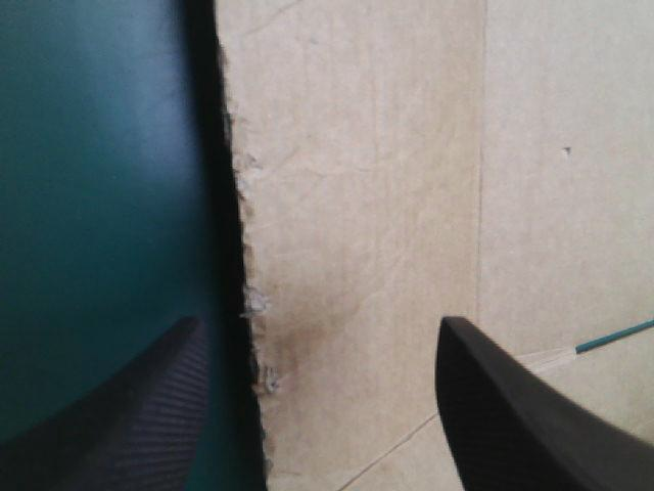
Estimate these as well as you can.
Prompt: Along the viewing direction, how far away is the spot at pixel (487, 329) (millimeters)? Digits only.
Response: 208

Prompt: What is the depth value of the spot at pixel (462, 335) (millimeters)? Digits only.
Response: 105

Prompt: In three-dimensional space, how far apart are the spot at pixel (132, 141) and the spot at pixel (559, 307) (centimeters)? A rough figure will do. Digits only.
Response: 19

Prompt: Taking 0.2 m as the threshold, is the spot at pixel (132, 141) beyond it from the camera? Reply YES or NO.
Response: NO

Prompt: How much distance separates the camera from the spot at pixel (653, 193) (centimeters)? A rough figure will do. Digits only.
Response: 23

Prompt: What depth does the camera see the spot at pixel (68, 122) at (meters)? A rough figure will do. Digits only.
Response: 0.13

